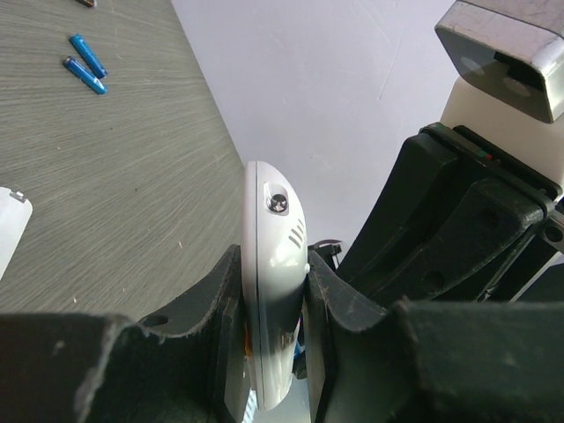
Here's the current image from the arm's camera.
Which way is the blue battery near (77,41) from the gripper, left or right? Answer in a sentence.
I'm going with left.

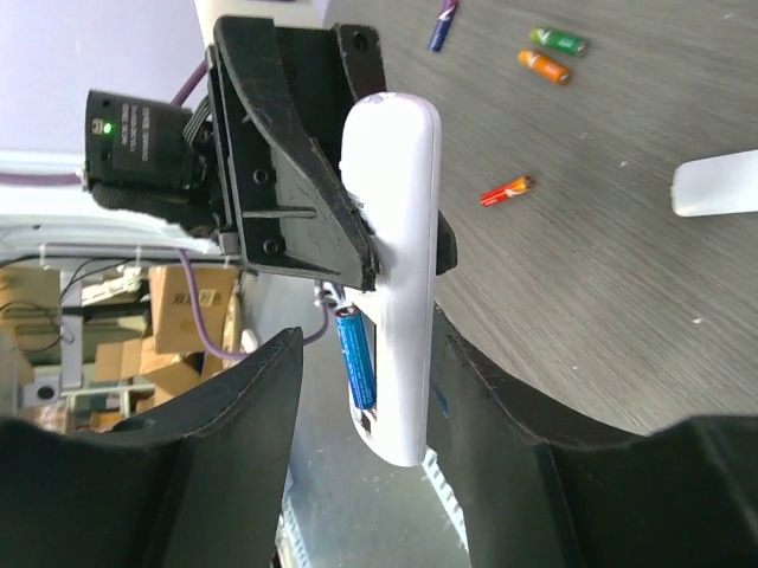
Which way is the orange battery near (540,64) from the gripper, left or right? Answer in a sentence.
I'm going with right.

